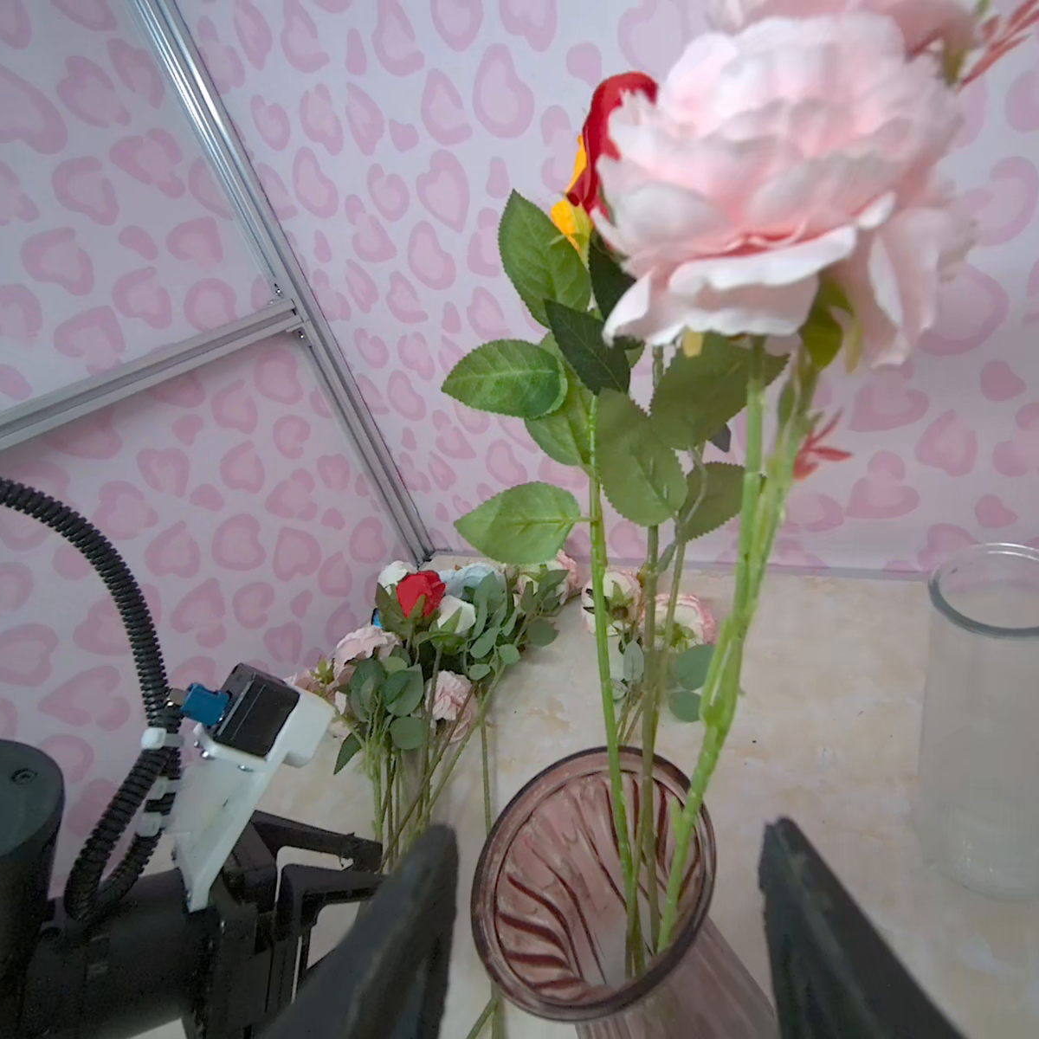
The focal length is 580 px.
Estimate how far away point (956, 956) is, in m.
0.339
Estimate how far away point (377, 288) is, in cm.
76.5
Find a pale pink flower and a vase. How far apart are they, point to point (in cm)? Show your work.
Pale pink flower: at (768, 182), depth ≈ 10.0 cm
Vase: at (1010, 603), depth ≈ 28.8 cm
Offset across the image ≈ 19.7 cm
Depth offset = 28.8 - 10.0 = 18.8 cm
Straight-line distance = √(offset across the image² + depth offset²) = √(19.7² + 18.8²) = 27.2 cm
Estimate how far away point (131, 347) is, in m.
0.671
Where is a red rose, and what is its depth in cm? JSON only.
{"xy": [422, 586], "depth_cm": 65.3}
